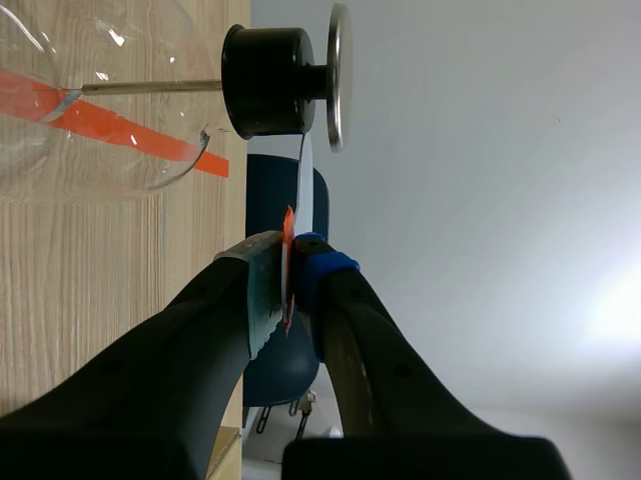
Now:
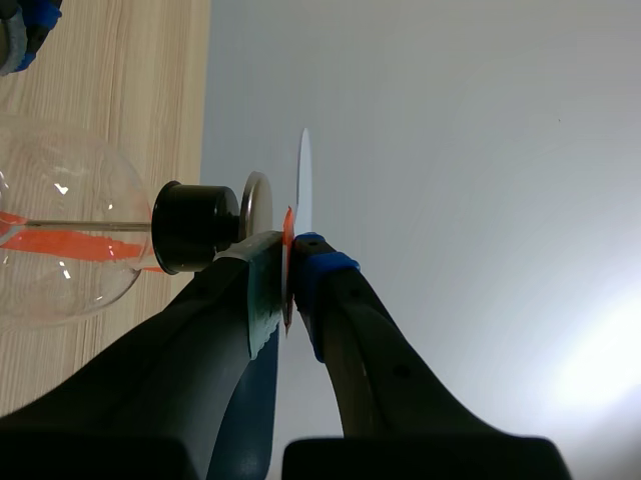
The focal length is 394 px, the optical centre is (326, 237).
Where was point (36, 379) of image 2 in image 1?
[104, 259]
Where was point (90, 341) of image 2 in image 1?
[150, 229]
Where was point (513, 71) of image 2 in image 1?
out of view
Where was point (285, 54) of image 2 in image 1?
out of view
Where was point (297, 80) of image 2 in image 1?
out of view
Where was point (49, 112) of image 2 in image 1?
out of view
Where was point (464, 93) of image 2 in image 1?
out of view
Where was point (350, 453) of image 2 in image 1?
on the gripper
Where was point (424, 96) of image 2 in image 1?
out of view
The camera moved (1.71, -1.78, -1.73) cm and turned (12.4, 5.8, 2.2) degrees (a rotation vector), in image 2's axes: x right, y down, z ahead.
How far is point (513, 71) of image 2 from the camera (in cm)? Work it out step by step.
Same point in image 1: out of view, so can't triangulate
Depth ≈ 61.4 cm
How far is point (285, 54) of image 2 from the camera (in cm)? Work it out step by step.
Same point in image 1: out of view, so can't triangulate
Depth ≈ 60.7 cm
